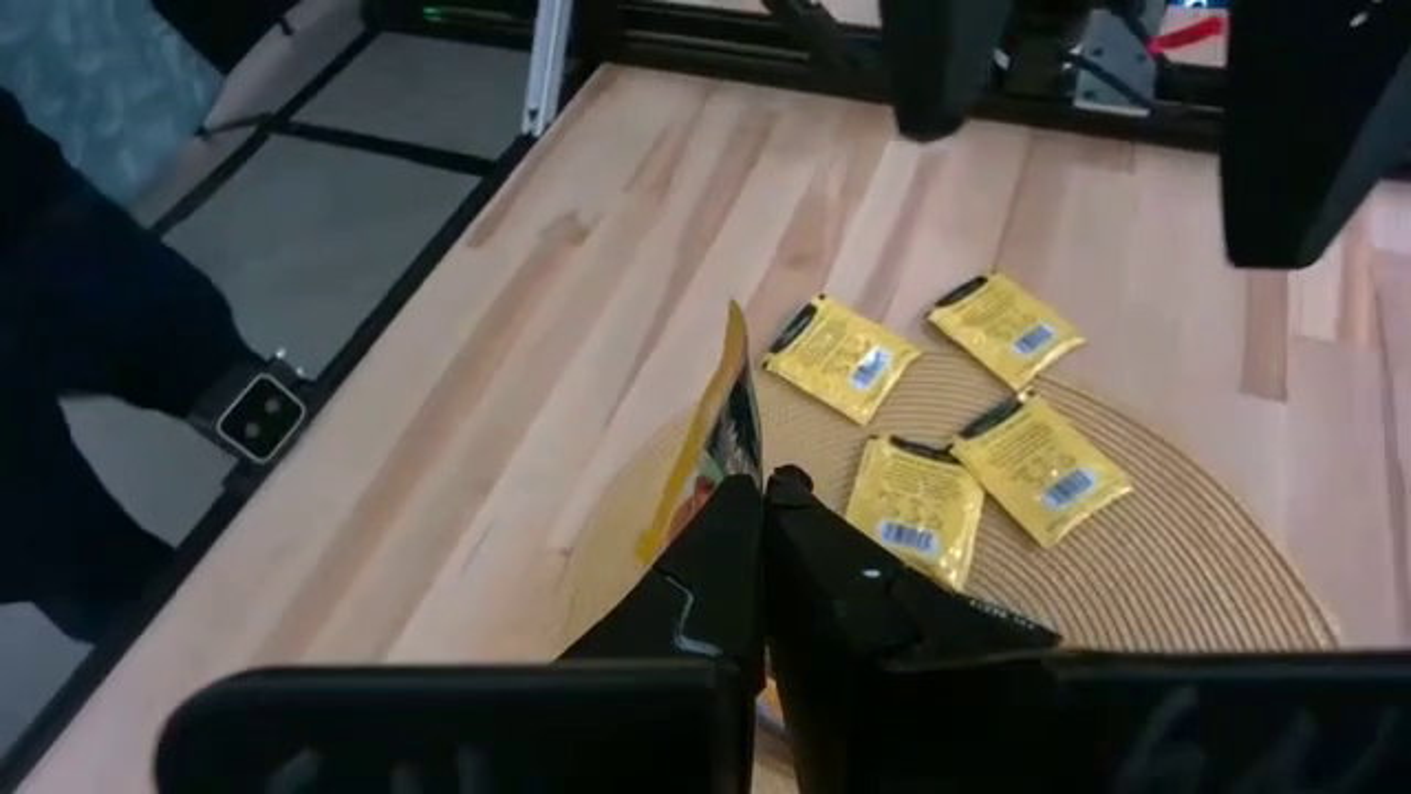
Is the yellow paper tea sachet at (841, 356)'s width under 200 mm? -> yes
